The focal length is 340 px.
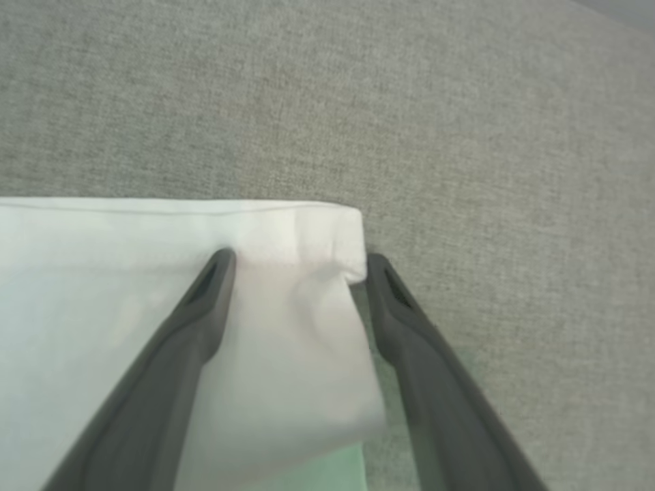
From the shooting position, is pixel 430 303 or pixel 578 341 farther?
pixel 578 341

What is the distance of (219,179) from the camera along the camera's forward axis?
10.4 centimetres

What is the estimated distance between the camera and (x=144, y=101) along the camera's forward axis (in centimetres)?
9.9

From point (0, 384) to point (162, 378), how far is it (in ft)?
0.208

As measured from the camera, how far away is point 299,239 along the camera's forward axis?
109 millimetres

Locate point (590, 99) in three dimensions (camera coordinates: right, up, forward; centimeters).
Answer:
(12.2, 6.8, 15.9)

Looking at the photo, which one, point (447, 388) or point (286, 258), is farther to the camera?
point (286, 258)

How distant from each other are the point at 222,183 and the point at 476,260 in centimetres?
9.7

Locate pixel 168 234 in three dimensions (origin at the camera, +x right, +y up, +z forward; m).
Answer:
(-0.049, 0.003, 0.099)

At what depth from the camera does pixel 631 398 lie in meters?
0.157

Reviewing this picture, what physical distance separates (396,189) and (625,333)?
0.421 ft

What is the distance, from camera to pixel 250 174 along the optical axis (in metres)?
0.107

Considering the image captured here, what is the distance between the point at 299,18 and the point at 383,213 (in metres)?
0.077

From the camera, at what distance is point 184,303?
80 millimetres

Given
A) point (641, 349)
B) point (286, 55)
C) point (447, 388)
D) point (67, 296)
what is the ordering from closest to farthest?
point (447, 388) < point (67, 296) < point (286, 55) < point (641, 349)

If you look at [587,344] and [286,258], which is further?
[587,344]

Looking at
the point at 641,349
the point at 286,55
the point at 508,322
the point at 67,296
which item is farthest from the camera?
the point at 641,349

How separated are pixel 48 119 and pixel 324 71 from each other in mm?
89

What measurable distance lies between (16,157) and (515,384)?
189mm

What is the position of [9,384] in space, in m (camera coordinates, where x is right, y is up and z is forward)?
(-0.089, -0.039, 0.084)

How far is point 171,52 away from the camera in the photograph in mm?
102

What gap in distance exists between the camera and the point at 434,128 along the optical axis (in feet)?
0.421

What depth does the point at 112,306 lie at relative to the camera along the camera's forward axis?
9.3cm
